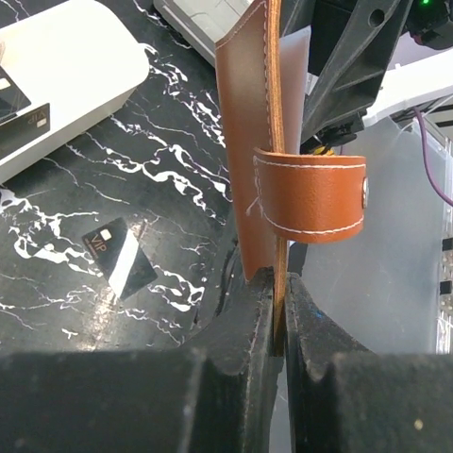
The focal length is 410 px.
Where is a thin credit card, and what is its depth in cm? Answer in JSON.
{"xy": [111, 241], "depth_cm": 47.1}
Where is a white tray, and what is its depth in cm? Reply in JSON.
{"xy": [69, 54], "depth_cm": 45.1}
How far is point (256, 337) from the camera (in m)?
0.088
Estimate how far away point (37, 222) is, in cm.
42.6
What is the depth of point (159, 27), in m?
0.576
